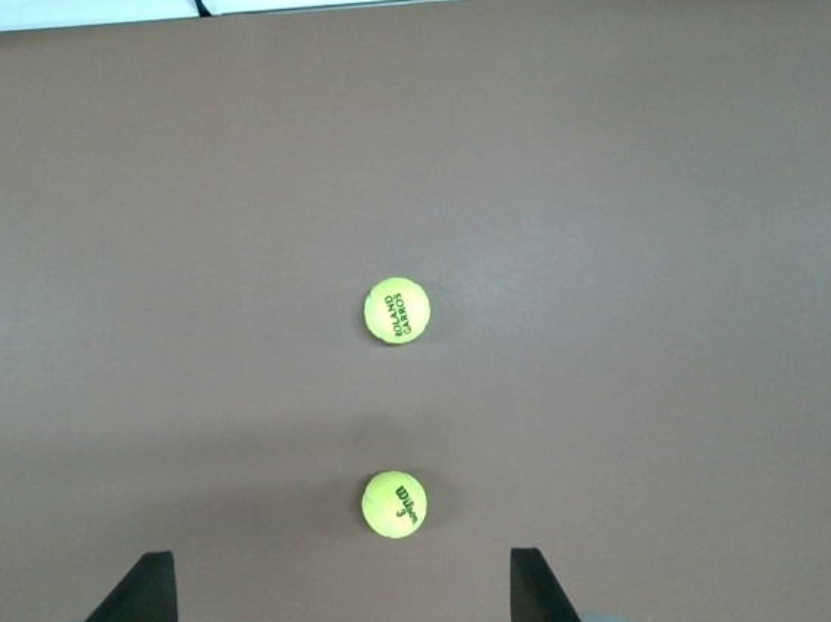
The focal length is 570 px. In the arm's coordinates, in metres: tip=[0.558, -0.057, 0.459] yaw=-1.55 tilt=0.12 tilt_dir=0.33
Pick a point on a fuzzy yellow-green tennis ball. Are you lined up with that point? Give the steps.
Fuzzy yellow-green tennis ball: pixel (395, 496)
Where the gripper would land: (382, 405)
Gap right in the picture ≈ 0.013 m
Gap up in the picture ≈ -0.086 m
Picture right, in the arm's axes = (cos(yaw), sin(yaw)) = (cos(-1.55), sin(-1.55)) = (0.021, -1.000)
Picture up, in the arm's axes = (-sin(yaw), cos(yaw)) = (1.000, 0.021)
Move = gap right · picture right + gap up · picture up = 0.013 · (0.021, -1.000) + (-0.086) · (1.000, 0.021) = (-0.086, -0.015) m
Target = tip + move = (0.558, -0.057) + (-0.086, -0.015) = (0.472, -0.072) m
Distance to move = √((-0.086)² + (-0.015)²) = 0.087 m
Lined up (within 0.02 m)? 0.087 ≥ 0.02, so no
